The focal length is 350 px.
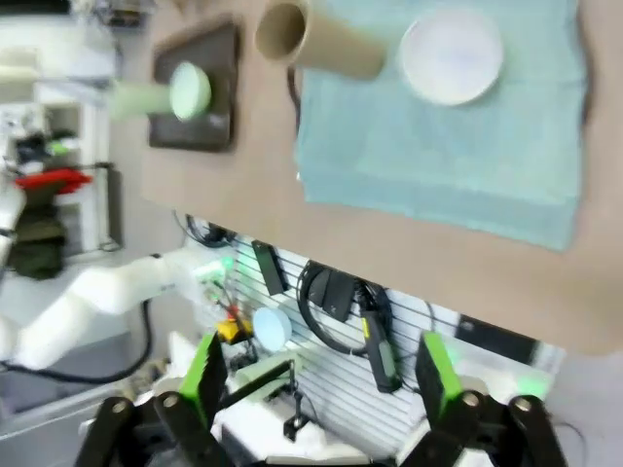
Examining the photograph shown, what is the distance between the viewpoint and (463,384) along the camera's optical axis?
0.10 meters

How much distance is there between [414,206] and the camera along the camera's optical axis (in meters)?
0.44

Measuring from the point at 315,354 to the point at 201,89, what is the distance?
64.9 cm

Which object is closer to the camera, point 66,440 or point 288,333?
point 288,333

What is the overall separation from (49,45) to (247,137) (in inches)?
156.85

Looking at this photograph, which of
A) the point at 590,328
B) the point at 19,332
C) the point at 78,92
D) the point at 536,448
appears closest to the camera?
the point at 536,448

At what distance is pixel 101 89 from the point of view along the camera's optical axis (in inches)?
131.82

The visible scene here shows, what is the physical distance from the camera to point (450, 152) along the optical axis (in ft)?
1.28

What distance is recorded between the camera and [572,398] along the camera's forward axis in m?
1.04

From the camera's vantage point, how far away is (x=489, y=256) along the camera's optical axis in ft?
1.29

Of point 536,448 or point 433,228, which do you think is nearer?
point 536,448

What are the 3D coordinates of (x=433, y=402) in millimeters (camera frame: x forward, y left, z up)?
(106, -40, -54)

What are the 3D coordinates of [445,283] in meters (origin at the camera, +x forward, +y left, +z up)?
(0.438, -0.173, -0.054)

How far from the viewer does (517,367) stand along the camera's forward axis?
0.51 meters

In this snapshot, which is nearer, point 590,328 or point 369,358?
point 590,328

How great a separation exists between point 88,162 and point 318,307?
395.2cm

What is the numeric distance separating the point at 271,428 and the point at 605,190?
0.99 meters

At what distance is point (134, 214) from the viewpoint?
11.097 feet

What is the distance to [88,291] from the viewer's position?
2.356ft

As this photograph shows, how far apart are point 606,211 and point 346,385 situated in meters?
0.67

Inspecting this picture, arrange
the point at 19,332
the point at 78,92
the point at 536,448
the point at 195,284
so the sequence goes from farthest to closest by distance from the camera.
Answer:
the point at 78,92 > the point at 195,284 > the point at 19,332 > the point at 536,448

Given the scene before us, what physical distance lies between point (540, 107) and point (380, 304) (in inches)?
18.12

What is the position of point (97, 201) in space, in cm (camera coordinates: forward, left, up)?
(378.6, 263.7, 49.5)
